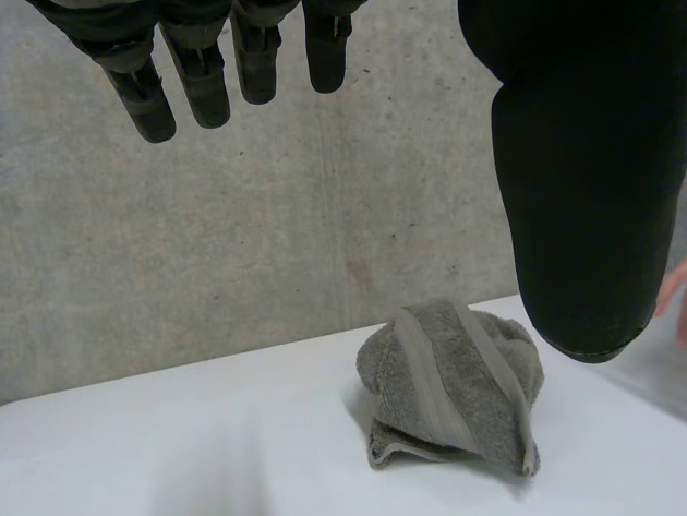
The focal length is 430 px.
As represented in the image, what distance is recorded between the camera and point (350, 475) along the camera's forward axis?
0.399 m

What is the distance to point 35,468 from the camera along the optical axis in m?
0.465

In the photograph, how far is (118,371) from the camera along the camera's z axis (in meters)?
0.662

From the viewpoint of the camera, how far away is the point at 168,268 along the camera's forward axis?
0.656 m

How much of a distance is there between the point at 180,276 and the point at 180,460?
29.4 centimetres

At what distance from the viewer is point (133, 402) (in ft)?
1.921

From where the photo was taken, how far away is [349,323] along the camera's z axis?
756 millimetres

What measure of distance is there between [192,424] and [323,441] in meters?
0.173

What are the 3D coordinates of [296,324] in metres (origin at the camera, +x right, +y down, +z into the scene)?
(-0.081, 0.113, 0.728)

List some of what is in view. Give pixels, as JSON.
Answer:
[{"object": "hem band", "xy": [433, 366]}]

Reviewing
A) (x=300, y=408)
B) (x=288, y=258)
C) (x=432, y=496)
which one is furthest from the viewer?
(x=288, y=258)

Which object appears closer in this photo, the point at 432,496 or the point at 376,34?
the point at 432,496

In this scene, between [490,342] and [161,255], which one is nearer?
[490,342]

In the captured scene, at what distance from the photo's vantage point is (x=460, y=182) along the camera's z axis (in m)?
0.763

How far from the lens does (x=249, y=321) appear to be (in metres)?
0.705

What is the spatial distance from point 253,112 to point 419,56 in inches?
11.33

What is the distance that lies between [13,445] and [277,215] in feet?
1.480

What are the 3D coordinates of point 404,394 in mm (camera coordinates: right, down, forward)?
(56, 127, 395)
